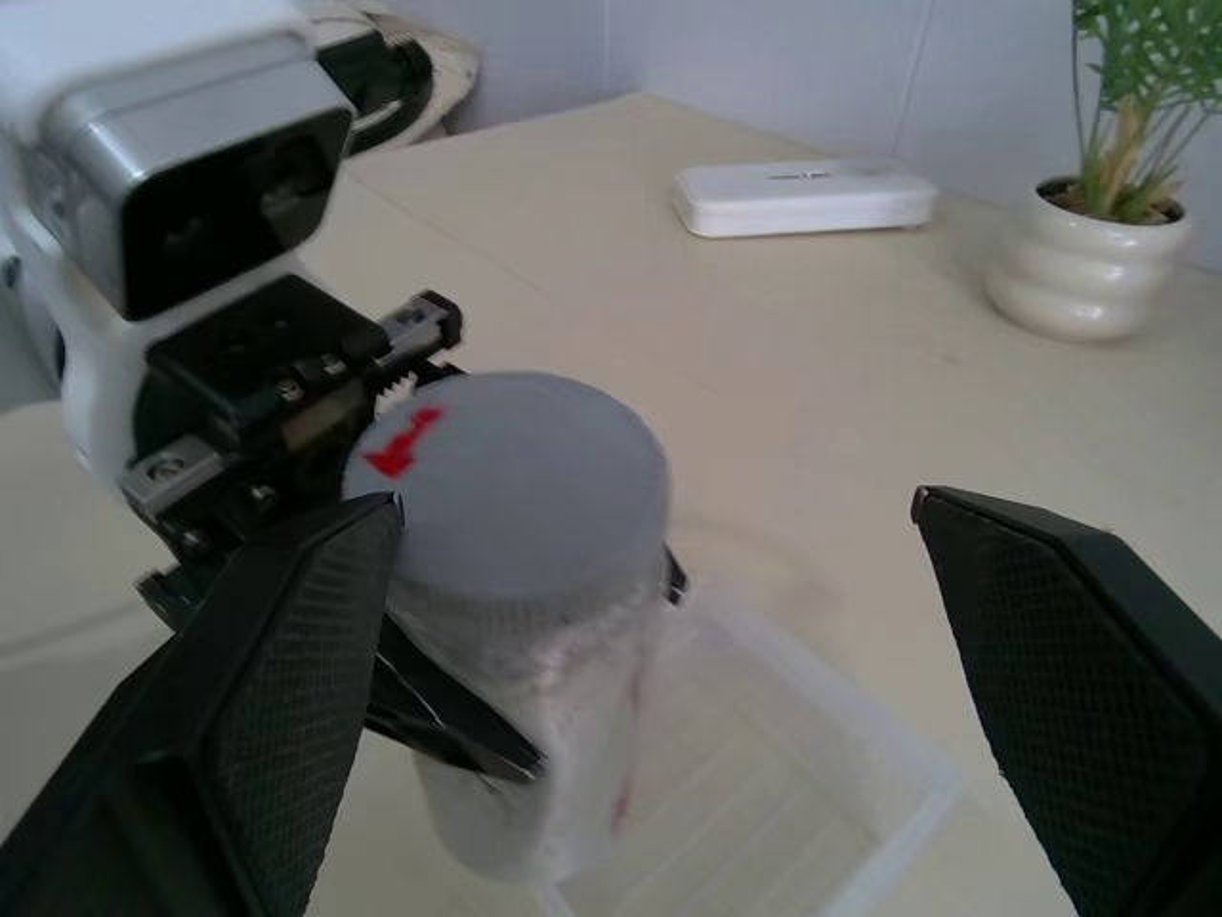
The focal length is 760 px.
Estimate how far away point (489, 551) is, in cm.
10.9
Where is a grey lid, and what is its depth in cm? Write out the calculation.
Position in the image: (531, 488)
Endpoints: (344, 490), (667, 490)
Span in the image = 667 - 344 = 323 px
Real span ≈ 5.1 cm
Distance = focal length * real span / span in the image = 760 * 5.1 / 323 = 12.0 cm
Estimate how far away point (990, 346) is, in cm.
45.5
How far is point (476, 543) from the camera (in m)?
0.110
